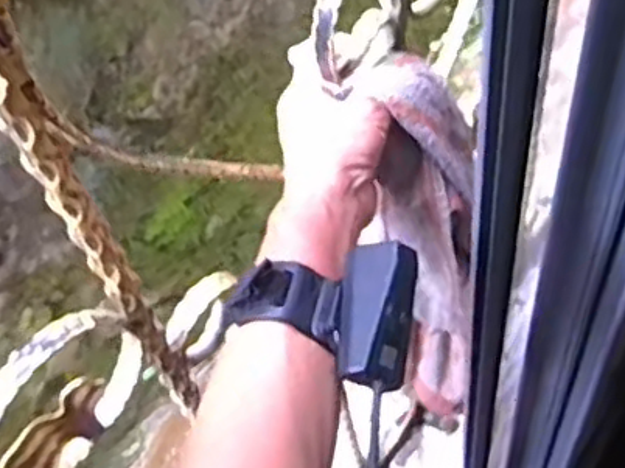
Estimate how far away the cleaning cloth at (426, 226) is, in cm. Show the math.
Opposite edges: (387, 59), (462, 407)
Physical size ≈ 26.3 cm
Size in the image = √((462 − 387)² + (407 − 59)²) = 356 px
Focal length ≈ 900 px
Depth = focal length × physical size ÷ size in the image = 900 × 26.3 ÷ 356 = 66.5 cm
